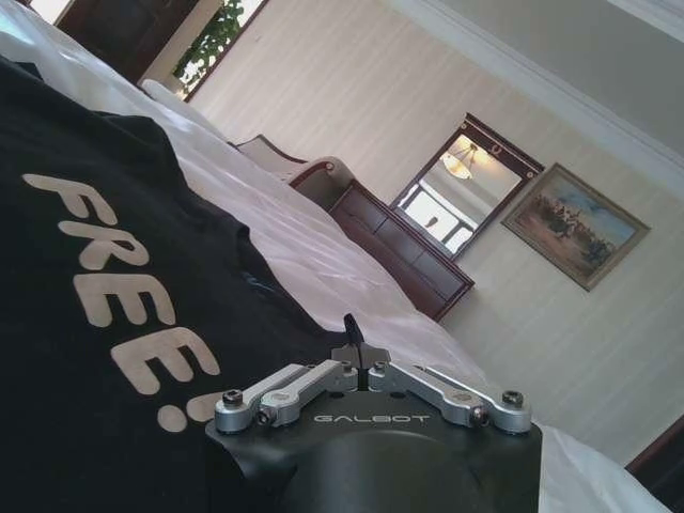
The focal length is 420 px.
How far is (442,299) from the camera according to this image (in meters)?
2.86

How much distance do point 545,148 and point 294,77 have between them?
2286mm

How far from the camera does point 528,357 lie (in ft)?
10.21

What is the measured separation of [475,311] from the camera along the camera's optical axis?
3.25m

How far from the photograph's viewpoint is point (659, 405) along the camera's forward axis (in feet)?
9.33

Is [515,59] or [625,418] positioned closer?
[625,418]

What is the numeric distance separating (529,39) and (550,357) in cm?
233.9

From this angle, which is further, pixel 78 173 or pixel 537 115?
pixel 537 115

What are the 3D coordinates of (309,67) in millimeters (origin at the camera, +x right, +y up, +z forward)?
(-260, 1782, 3872)

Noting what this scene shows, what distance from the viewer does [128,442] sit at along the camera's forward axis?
0.538ft

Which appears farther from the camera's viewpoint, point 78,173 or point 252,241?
point 252,241

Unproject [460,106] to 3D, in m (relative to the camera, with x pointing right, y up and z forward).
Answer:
(1.007, 1.263, 3.432)

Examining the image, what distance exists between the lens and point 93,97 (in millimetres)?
477

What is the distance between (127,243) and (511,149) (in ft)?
11.18

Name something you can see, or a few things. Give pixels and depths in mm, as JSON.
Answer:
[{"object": "shirt", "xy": [96, 310], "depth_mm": 205}]

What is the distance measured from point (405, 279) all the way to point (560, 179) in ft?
4.74

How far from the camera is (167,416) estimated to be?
0.613ft

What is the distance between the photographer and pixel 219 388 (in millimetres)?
224
